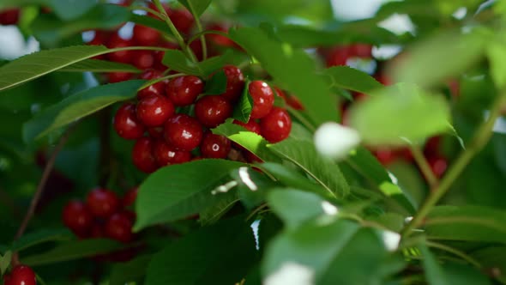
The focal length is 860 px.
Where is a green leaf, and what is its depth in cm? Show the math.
Location: (79, 107)
Edge pixels: (23, 131), (142, 80)
Apparent size = √((142 - 23)² + (131 - 80)²) = 129 px
True size ≈ 6.8 cm
Depth = focal length · true size / apparent size = 860 · 6.8 / 129 = 45.3 cm
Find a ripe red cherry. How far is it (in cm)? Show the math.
Location: (154, 110)
Edge pixels: (137, 114), (173, 106)
Apparent size = √((173 - 137)² + (114 - 106)²) = 37 px
True size ≈ 2.1 cm
Depth = focal length · true size / apparent size = 860 · 2.1 / 37 = 48.8 cm
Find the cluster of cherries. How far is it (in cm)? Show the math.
Location: (101, 215)
Edge pixels: (62, 217), (135, 214)
Apparent size = √((135 - 62)² + (217 - 214)²) = 73 px
True size ≈ 5.3 cm
Depth = focal length · true size / apparent size = 860 · 5.3 / 73 = 62.4 cm
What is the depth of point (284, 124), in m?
0.486
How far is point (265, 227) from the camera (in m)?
0.444
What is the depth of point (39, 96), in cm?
60.8
